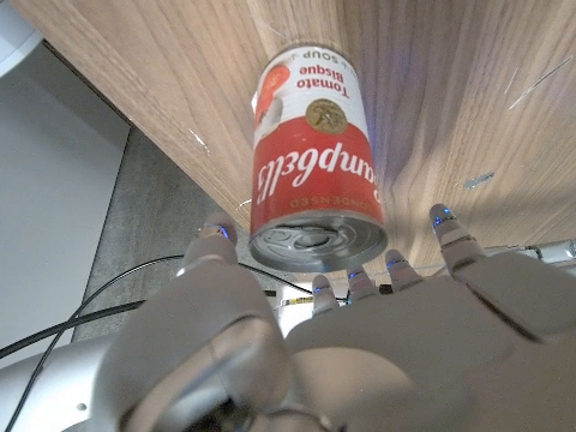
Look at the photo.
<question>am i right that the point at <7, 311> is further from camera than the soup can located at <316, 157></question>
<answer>Yes</answer>
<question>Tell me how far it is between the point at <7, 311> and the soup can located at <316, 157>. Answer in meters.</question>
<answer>A straight line from the point at <7, 311> to the soup can located at <316, 157> would be 1.324m long.</answer>
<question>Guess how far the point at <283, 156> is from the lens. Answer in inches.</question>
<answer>The range from the camera to the point at <283, 156> is 4.6in.</answer>
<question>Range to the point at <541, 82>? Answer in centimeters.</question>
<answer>The distance from the camera to the point at <541, 82> is 16.4cm.</answer>
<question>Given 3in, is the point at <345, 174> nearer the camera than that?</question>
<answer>No</answer>
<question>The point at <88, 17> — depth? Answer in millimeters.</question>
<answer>The range from the camera to the point at <88, 17> is 142mm.</answer>
